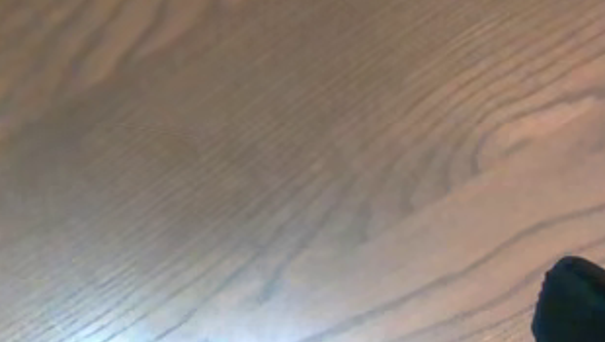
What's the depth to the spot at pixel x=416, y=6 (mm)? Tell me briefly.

The spot at pixel x=416, y=6 sits 428 mm from the camera.

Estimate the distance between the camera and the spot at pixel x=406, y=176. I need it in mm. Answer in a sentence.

The range from the camera to the spot at pixel x=406, y=176 is 441 mm.

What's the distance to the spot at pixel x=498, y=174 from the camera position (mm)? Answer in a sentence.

The camera is separated from the spot at pixel x=498, y=174 by 453 mm.

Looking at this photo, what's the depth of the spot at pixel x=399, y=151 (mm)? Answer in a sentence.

The distance between the camera and the spot at pixel x=399, y=151 comes out to 438 mm.

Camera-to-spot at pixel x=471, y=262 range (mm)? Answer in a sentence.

The camera sees the spot at pixel x=471, y=262 at a depth of 457 mm.

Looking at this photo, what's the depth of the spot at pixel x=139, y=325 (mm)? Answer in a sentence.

From the lens, the spot at pixel x=139, y=325 is about 418 mm away.

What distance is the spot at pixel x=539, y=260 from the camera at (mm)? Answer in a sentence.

The range from the camera to the spot at pixel x=539, y=260 is 466 mm.

